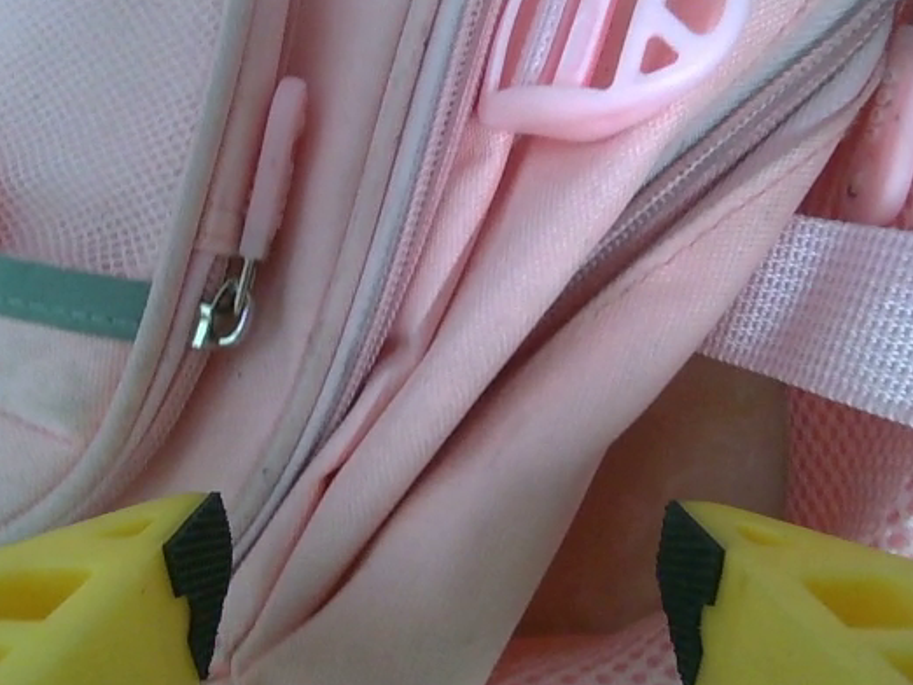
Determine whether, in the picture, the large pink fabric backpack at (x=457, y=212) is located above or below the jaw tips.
Above
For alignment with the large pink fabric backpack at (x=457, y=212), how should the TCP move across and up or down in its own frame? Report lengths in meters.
Right: 0.002 m and up: 0.035 m
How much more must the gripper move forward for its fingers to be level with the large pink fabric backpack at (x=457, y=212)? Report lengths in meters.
Approx. 0.030 m
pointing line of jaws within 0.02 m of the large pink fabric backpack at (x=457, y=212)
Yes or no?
No
